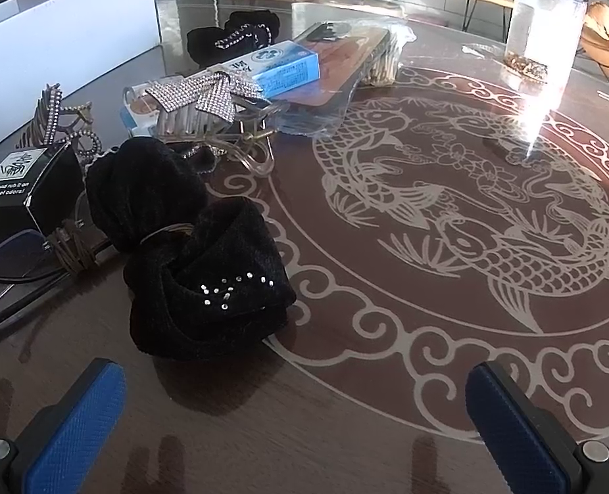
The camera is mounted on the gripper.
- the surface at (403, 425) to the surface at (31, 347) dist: 16.0 centimeters
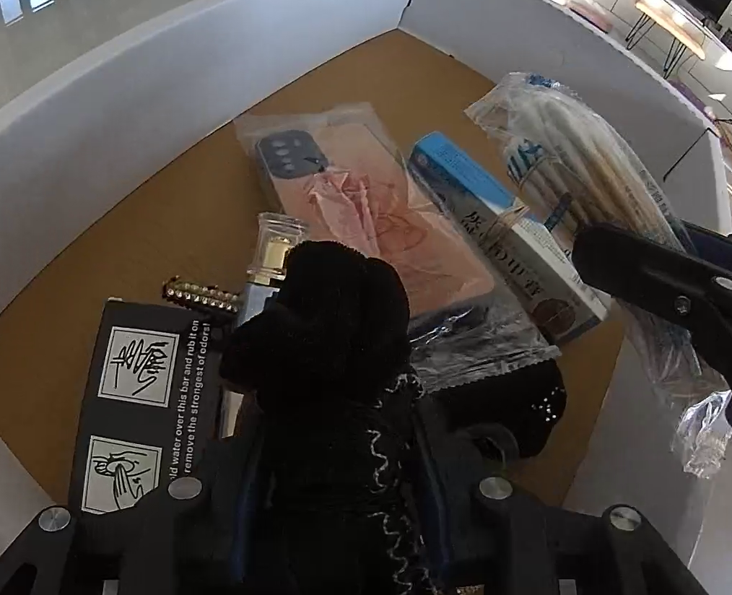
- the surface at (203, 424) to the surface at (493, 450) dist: 11.7 centimeters
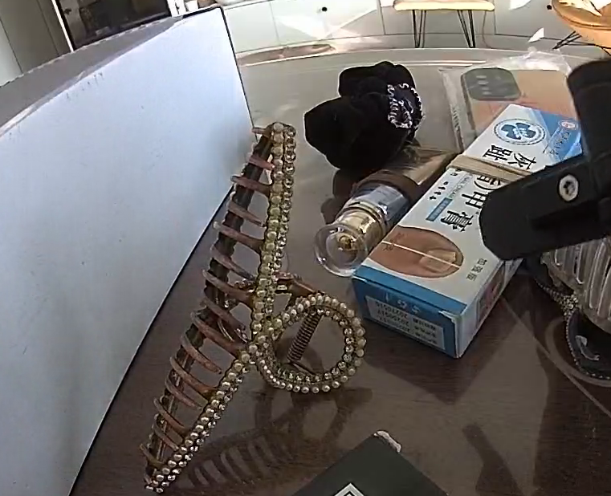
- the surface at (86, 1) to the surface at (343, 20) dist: 174.8 centimeters
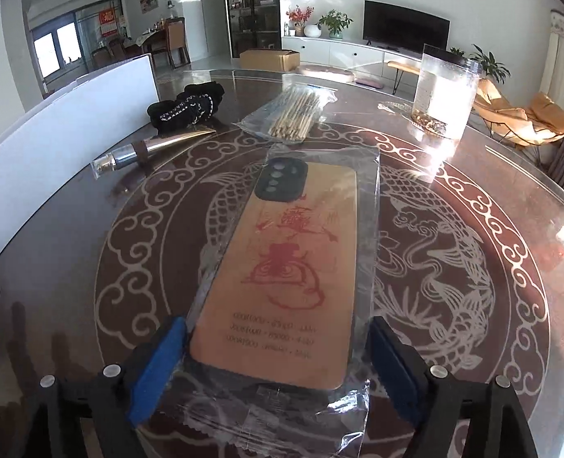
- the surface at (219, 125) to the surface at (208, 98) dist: 3.7 centimeters
